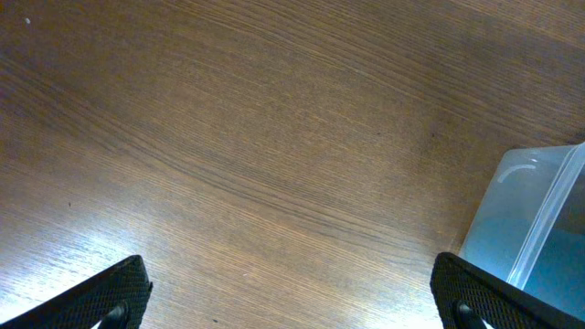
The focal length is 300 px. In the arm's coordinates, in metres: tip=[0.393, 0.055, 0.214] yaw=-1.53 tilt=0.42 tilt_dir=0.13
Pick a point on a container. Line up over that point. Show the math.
Container: at (525, 240)
Going straight down, the gripper lands at: (299, 188)
Gap right in the image ≈ 0.163 m
Gap up in the image ≈ -0.024 m
Image right, in the arm's axes = (cos(yaw), sin(yaw)) = (cos(-1.53), sin(-1.53)) = (0.041, -0.999)
Image up, in the arm's axes = (-sin(yaw), cos(yaw)) = (0.999, 0.041)
Move = gap right × image right + gap up × image up = 0.163 × (0.041, -0.999) + (-0.024) × (0.999, 0.041) = (-0.017, -0.164) m
New position = tip + move = (0.393, 0.055) + (-0.017, -0.164) = (0.376, -0.109) m
Distance to move = √((-0.017)² + (-0.164)²) = 0.165 m
Lined up before moving (within 0.02 m)? 0.165 ≥ 0.02, so no
